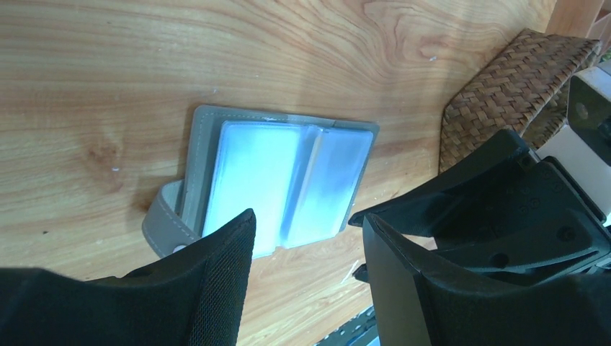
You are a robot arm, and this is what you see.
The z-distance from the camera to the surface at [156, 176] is 6.2 inches.
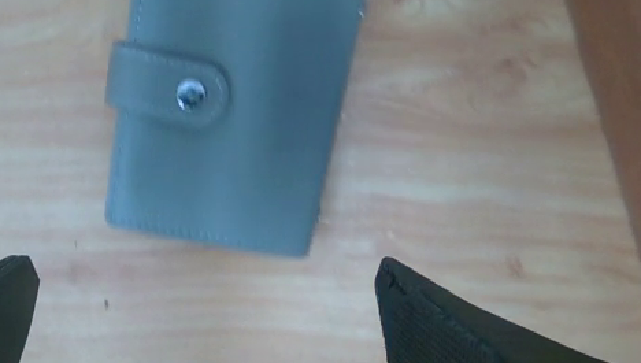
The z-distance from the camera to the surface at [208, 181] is 8.0 inches.
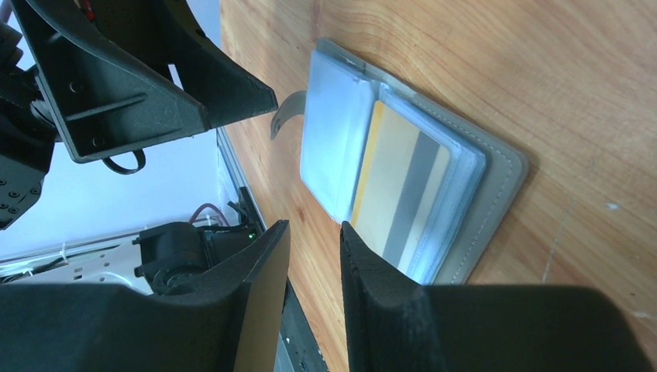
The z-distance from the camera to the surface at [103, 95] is 7.0 inches.
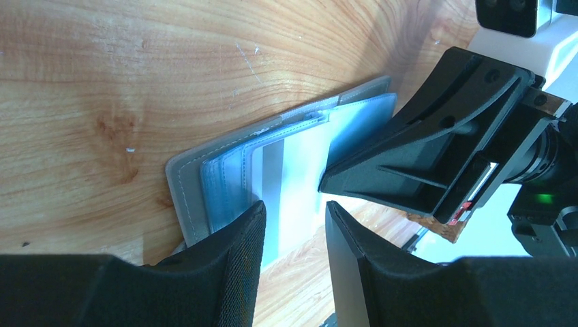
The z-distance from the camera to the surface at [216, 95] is 4.4 inches.
